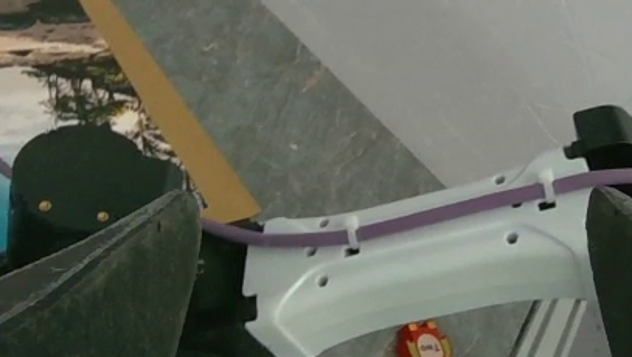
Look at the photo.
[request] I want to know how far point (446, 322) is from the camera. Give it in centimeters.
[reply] 71 centimeters
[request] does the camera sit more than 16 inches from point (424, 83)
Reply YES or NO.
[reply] YES
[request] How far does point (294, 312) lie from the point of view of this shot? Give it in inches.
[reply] 13 inches
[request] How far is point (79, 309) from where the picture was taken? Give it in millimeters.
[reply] 99 millimeters
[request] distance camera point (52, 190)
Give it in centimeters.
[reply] 29 centimeters
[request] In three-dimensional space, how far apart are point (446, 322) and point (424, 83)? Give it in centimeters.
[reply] 30 centimeters
